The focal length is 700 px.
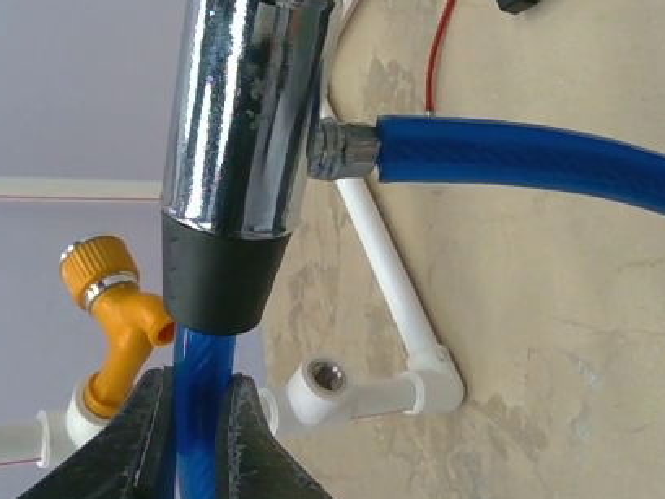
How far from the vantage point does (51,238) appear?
0.749 m

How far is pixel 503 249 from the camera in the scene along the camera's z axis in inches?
20.95

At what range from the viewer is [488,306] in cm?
54.3

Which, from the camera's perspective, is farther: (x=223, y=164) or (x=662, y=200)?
(x=662, y=200)

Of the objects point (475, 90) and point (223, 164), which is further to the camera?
point (475, 90)

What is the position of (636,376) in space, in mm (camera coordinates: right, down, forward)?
(181, 77, 444)

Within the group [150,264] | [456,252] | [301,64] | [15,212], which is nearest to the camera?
[301,64]

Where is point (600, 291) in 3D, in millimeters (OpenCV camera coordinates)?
(167, 27, 465)

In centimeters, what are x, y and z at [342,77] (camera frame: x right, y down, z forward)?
(0.7, -17.2, 71.2)

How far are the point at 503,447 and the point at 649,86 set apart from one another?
0.864ft

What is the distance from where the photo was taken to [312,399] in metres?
0.453

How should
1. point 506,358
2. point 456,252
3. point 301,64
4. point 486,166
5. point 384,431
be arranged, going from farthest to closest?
point 384,431, point 456,252, point 506,358, point 486,166, point 301,64

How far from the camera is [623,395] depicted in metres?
0.450

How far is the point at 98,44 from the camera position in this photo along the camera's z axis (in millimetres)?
823

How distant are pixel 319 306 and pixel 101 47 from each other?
1.349 ft

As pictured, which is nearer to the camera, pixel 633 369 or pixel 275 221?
pixel 275 221

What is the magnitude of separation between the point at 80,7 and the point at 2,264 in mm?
329

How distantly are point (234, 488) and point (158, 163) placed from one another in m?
0.796

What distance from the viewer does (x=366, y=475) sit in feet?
2.194

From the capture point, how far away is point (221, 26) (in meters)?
0.099

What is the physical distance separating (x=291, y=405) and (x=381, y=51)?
1.165 feet

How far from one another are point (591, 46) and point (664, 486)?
273mm

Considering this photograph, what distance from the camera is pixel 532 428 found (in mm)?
507
